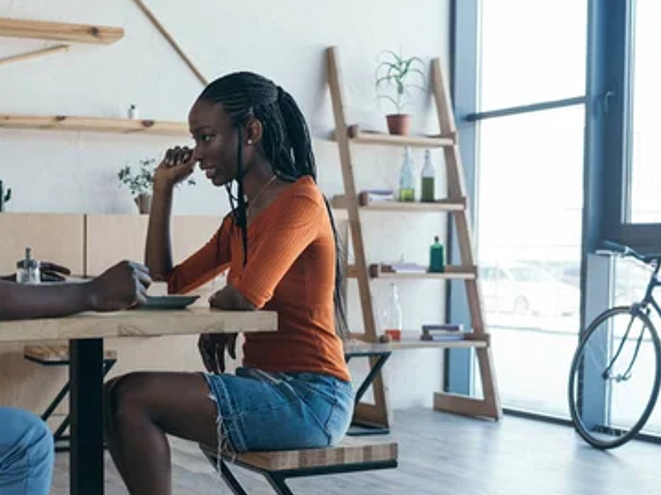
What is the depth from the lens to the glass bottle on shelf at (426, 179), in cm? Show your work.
Edge pixels: (427, 149), (427, 202)
Real size across the line of sight ≈ 26.5 cm
Size in the image = 202 − 149 = 53 px
Focal length ≈ 1180 px
Depth = focal length × real size ÷ size in the image = 1180 × 26.5 ÷ 53 = 590.0 cm
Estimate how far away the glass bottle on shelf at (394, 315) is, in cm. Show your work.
Edge pixels: (393, 282), (393, 341)
Real size across the line of sight ≈ 29.5 cm
Size in the image = 341 − 282 = 59 px
Depth = focal length × real size ÷ size in the image = 1180 × 29.5 ÷ 59 = 590.0 cm
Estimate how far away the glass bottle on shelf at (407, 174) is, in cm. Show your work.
Edge pixels: (407, 147), (406, 202)
Real size across the line of sight ≈ 26.9 cm
Size in the image = √((407 − 406)² + (202 − 147)²) = 55 px
Depth = focal length × real size ÷ size in the image = 1180 × 26.9 ÷ 55 = 577.1 cm
